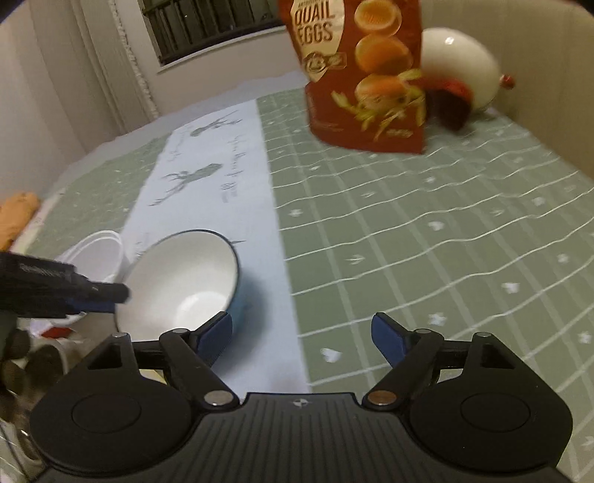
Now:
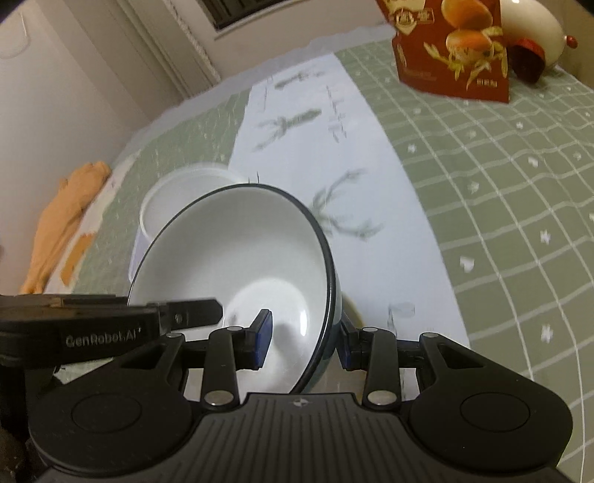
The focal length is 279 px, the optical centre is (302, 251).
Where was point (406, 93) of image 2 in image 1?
[311, 145]
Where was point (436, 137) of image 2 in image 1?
[326, 197]
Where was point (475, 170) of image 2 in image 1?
[362, 239]
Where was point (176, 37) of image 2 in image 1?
[123, 67]
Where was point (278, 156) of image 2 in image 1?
[169, 215]
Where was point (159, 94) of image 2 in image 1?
[98, 125]
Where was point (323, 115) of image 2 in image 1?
[222, 169]
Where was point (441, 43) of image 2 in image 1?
[351, 91]
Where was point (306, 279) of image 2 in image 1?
hidden
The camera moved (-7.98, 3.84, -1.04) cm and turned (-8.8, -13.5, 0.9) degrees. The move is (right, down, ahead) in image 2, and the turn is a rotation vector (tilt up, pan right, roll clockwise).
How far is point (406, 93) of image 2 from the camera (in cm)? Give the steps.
Same point in image 1: (311, 145)
Lens distortion: too large to triangulate
Estimated depth ≈ 44.9 cm
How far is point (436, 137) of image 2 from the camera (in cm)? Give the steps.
Same point in image 1: (326, 197)
Lens distortion: too large to triangulate
Estimated depth ≈ 34.5 cm
